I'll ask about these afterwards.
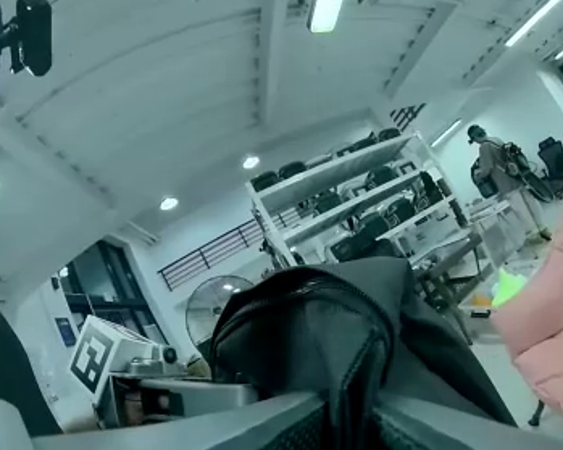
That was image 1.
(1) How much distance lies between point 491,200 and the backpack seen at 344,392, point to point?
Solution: roughly 340cm
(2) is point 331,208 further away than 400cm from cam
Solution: no
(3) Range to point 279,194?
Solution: roughly 238cm
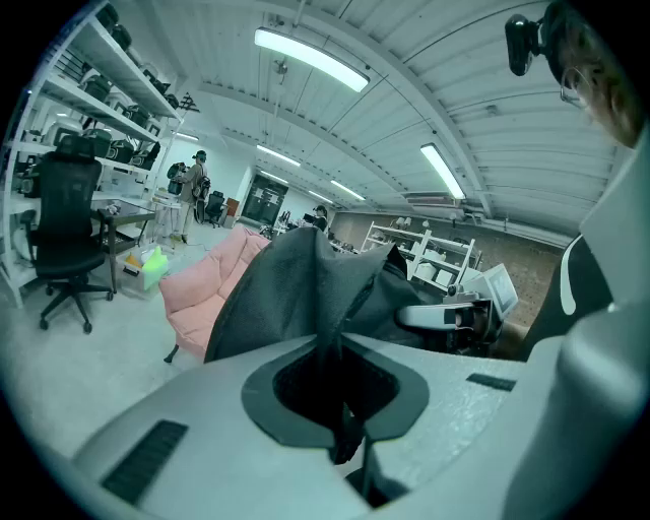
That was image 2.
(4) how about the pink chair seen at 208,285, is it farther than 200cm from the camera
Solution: no
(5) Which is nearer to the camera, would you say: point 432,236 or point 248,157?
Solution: point 432,236
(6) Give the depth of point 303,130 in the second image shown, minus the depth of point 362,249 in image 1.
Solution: 35cm
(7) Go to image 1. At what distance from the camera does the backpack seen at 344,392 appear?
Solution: roughly 8cm
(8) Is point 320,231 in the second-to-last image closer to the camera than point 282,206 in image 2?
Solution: yes
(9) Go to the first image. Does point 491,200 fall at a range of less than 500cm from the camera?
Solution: yes
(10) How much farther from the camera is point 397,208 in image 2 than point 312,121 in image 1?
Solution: 95cm
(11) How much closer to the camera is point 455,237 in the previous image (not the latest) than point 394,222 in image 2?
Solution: 187cm
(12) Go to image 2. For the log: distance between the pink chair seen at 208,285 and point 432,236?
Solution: roughly 403cm
